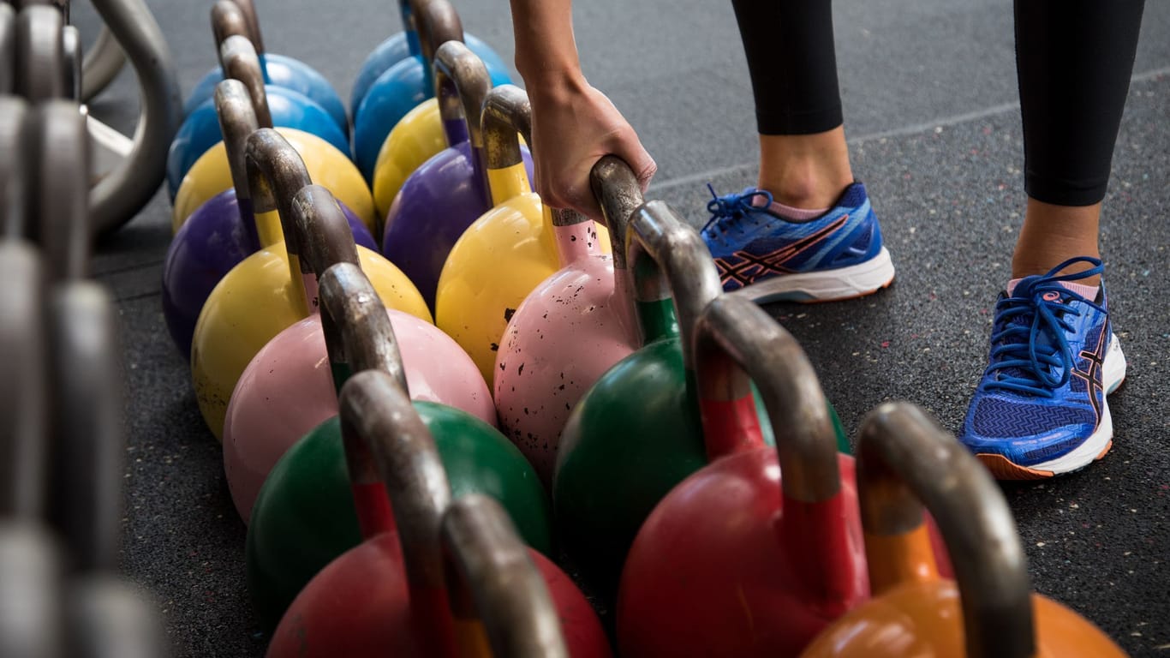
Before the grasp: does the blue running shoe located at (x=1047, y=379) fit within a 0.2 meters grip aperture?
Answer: Yes.
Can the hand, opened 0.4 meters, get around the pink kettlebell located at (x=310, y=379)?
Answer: Yes.
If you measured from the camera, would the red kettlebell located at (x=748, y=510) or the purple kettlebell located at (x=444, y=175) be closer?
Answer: The red kettlebell.
